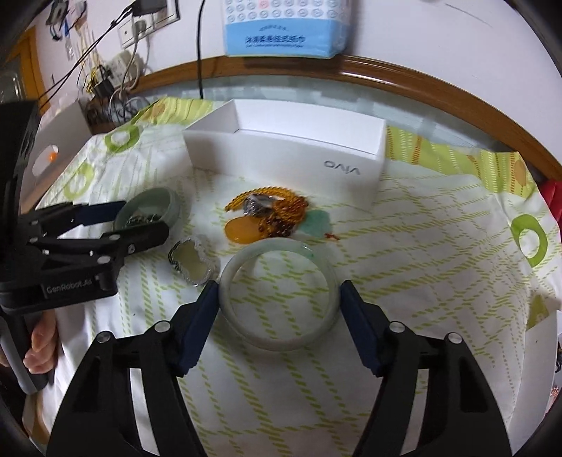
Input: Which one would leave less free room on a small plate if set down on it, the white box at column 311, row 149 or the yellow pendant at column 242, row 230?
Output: the white box
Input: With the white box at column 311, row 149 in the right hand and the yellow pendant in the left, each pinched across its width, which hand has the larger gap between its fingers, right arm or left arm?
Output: right arm
